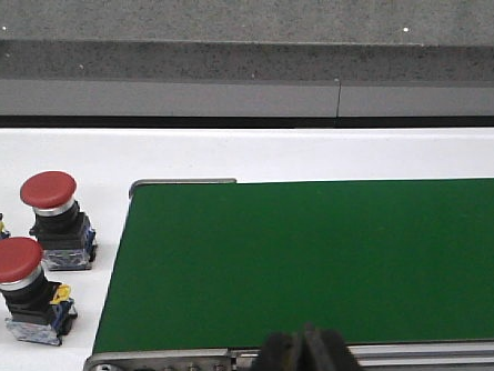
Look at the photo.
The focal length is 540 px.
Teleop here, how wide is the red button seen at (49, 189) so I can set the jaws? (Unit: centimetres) 3.6 centimetres
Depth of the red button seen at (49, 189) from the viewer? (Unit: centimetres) 39.1 centimetres
